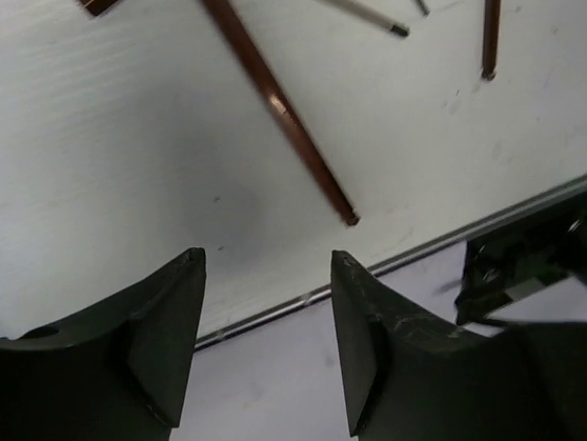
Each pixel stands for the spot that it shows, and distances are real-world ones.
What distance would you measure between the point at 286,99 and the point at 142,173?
79 millimetres

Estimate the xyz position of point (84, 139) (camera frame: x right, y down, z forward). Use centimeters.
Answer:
(-9.3, -3.6, 18.0)

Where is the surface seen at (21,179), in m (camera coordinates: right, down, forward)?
(-0.123, -0.019, 0.181)

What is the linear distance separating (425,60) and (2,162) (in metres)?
0.207

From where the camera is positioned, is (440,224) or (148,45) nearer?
(148,45)

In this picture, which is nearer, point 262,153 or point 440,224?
point 262,153

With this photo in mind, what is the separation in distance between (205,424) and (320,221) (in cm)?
21.0

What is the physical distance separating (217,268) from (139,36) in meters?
0.136

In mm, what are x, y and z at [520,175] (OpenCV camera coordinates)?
(158, -32, 290)

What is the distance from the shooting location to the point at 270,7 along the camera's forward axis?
17.4 cm

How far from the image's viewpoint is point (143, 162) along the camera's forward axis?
195 millimetres

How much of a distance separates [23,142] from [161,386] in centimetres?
13.5

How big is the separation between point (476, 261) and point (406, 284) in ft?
0.188

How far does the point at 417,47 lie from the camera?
0.680 feet

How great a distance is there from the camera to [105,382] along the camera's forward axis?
2.66 inches

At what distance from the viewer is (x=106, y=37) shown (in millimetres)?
160

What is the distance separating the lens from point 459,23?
20.7 cm

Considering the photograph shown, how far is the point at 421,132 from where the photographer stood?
24.0 cm

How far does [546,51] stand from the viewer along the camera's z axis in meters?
0.235

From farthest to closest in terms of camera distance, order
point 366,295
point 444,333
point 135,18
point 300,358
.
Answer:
point 300,358, point 135,18, point 366,295, point 444,333

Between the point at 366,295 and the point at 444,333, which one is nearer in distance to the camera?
the point at 444,333

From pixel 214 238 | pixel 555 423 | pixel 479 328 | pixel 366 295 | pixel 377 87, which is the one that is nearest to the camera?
pixel 555 423

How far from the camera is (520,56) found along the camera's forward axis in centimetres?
23.1
